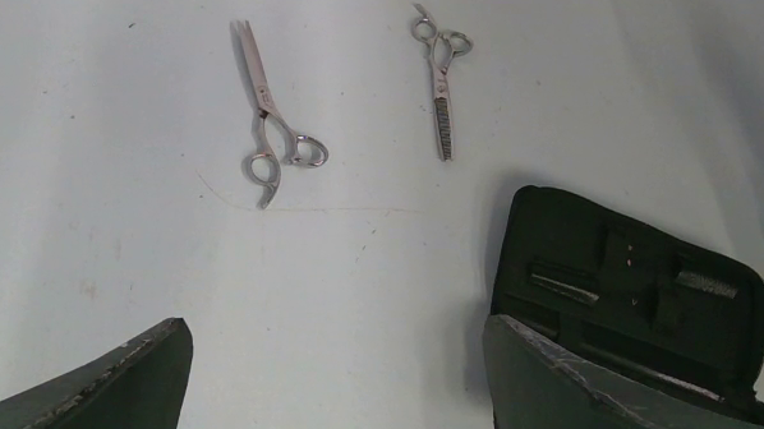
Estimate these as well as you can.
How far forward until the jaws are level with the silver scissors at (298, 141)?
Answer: Roughly 250 millimeters.
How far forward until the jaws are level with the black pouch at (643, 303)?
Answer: Roughly 158 millimeters.
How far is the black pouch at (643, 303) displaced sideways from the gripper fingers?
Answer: 229 millimeters to the right.
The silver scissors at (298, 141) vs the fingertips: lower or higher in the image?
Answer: Higher.
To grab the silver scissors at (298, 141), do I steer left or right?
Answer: Left.
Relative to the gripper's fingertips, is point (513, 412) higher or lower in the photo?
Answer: Lower.
